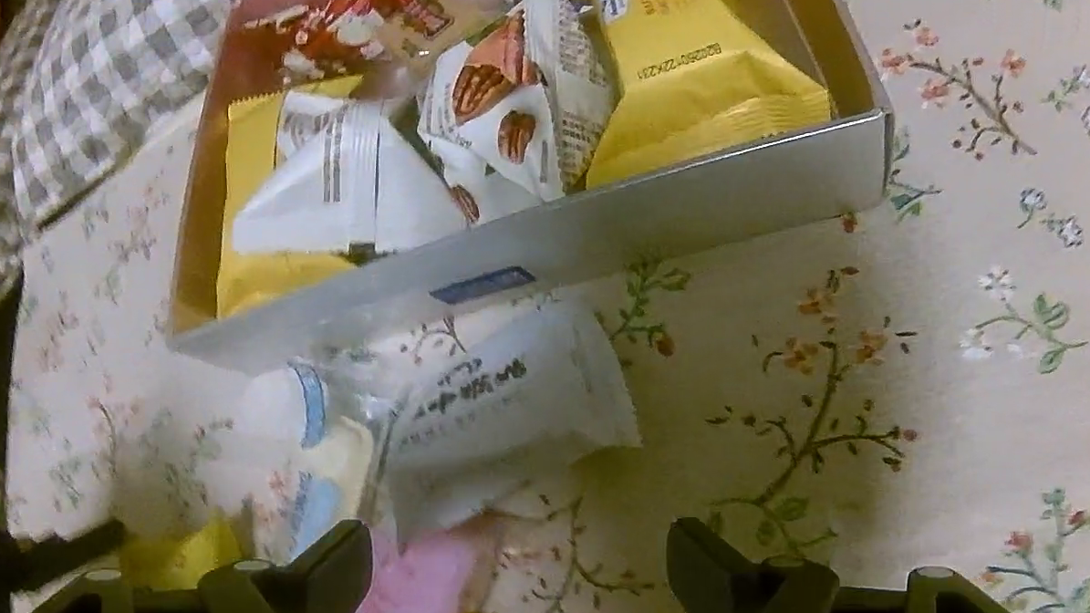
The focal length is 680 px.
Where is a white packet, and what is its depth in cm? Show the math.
Pixel: (542, 394)
Edge pixels: (383, 466), (618, 363)
Size in the image = sqrt((618 - 383)^2 + (466 - 363)^2) = 257 px
Physical size: about 7.2 cm
Distance = focal length * physical size / size in the image = 680 * 7.2 / 257 = 19.1 cm
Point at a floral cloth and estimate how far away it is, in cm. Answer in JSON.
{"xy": [998, 374], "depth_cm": 15.1}
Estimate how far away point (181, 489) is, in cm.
27.3
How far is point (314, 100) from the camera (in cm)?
23.2
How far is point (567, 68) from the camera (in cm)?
18.6
